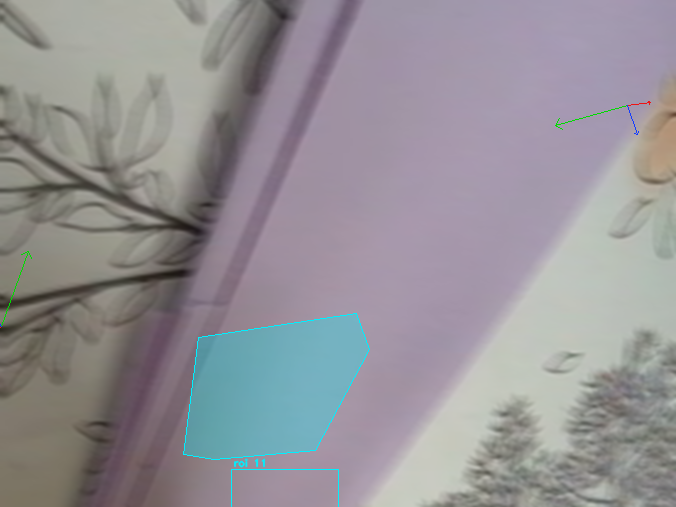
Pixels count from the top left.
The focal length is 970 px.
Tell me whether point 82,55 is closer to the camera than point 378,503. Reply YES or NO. YES
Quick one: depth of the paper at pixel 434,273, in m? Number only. 0.101
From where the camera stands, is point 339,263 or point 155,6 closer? point 155,6
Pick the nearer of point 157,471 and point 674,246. point 157,471
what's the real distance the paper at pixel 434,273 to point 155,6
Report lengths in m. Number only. 0.044
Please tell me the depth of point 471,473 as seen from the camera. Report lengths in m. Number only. 0.121
